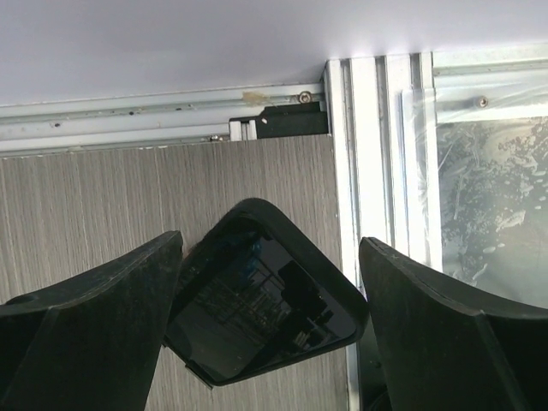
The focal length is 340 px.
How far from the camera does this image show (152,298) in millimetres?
117

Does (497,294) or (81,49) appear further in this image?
(497,294)

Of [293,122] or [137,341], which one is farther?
[293,122]

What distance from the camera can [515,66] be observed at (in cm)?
28.5

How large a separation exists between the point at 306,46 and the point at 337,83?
0.155 ft

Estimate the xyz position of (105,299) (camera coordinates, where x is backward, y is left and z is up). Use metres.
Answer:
(-0.084, 0.043, -0.024)

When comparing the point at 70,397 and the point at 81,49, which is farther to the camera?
the point at 81,49

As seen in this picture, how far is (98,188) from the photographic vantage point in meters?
0.292

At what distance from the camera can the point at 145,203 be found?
0.958 feet

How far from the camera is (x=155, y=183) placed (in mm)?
291

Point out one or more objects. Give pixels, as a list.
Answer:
- black-cased phone [265,312]

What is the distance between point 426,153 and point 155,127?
9.88 inches

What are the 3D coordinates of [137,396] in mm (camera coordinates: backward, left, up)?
(-105, 44, -60)

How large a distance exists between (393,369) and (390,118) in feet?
0.745

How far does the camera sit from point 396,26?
0.234 meters

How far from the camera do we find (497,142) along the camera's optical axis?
0.284 m

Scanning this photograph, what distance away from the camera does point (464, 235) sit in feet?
0.943

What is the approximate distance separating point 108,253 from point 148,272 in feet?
0.691
